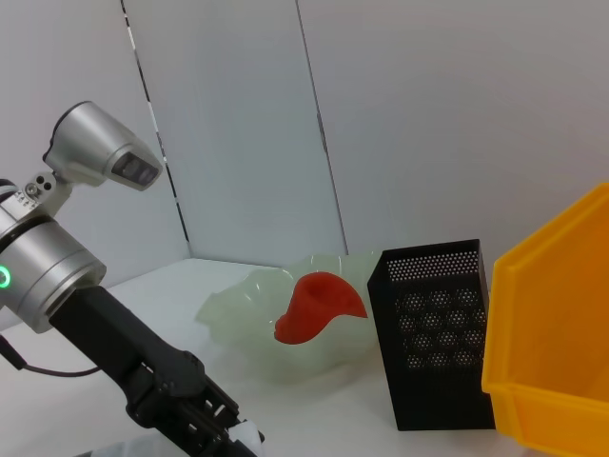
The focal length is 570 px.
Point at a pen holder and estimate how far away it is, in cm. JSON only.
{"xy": [433, 343], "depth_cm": 37.5}
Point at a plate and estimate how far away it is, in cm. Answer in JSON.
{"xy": [237, 308], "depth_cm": 59.2}
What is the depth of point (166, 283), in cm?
89.5
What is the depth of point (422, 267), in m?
0.427
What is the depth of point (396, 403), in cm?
39.5
